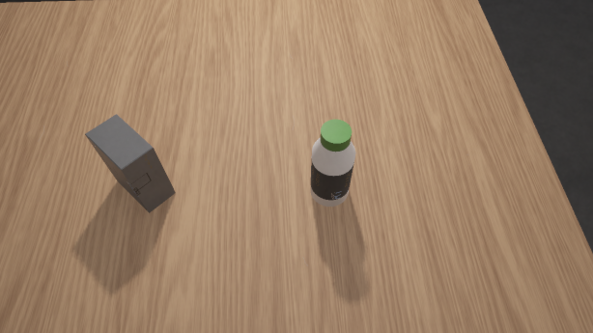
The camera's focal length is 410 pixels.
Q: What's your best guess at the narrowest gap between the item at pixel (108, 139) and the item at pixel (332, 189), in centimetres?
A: 15.7 cm
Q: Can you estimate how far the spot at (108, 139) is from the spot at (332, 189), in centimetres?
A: 23.4 cm
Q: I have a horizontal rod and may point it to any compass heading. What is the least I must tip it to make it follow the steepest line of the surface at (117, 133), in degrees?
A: 0 degrees
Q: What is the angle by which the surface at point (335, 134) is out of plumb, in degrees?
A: 90 degrees
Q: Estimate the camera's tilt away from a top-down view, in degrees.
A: 35 degrees
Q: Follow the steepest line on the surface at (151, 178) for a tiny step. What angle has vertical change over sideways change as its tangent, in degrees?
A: 90 degrees
